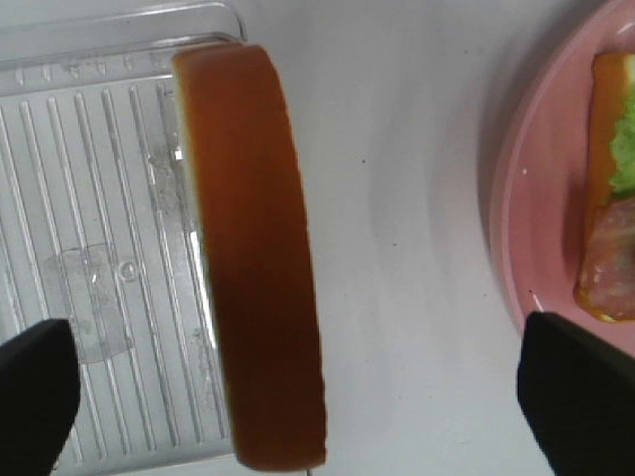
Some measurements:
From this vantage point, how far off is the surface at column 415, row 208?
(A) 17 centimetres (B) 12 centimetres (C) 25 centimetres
C
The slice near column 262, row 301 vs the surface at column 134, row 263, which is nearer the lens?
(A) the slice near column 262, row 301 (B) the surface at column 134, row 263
A
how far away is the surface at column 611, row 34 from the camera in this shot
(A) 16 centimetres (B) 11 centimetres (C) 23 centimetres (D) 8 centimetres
C
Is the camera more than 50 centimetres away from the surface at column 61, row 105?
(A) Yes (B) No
B
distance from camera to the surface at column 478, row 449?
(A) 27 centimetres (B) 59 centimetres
A
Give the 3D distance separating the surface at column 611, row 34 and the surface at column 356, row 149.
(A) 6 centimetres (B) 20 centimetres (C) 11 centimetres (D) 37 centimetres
C
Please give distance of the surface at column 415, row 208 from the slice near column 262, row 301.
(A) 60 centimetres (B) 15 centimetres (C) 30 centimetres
B
